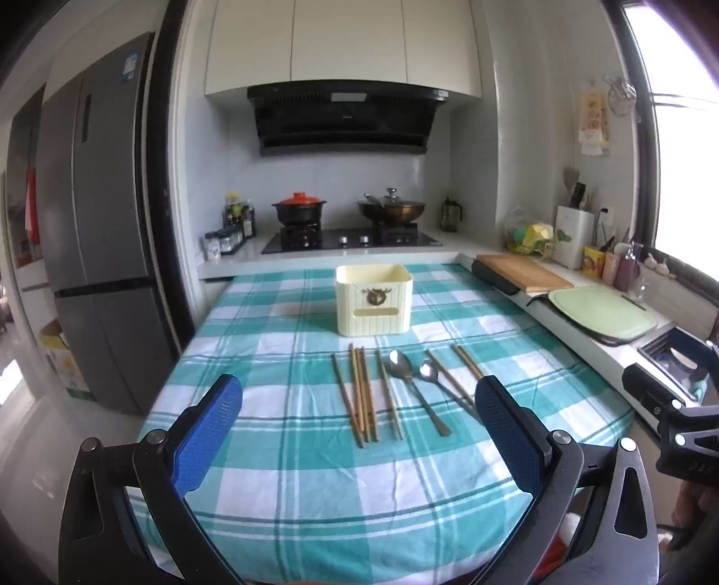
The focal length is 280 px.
the worktop near [315, 495] observed depth (centimeters): 26.8
3D dist the cream ribbed holder box near [373, 306] to the worktop near [315, 495] (centimeters): 39.0
farther one between the cream ribbed holder box near [373, 306] and the spot at [501, 259]: spot at [501, 259]
depth separation the spot at [427, 518] to the spot at [416, 299] (centimeters): 54.7
depth to the spot at [405, 119] (centimeters): 117.9
